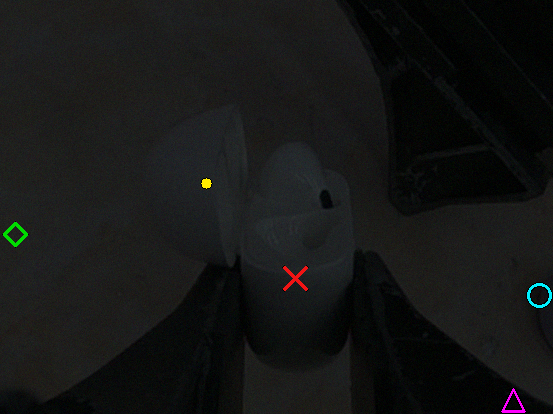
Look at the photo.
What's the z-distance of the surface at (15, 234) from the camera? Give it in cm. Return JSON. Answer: {"answer_cm": 25.8}
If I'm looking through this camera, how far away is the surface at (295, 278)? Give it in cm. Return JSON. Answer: {"answer_cm": 12.1}
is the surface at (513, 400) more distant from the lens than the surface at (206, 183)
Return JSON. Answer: {"answer": false}
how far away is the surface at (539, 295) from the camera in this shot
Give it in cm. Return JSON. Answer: {"answer_cm": 30.3}
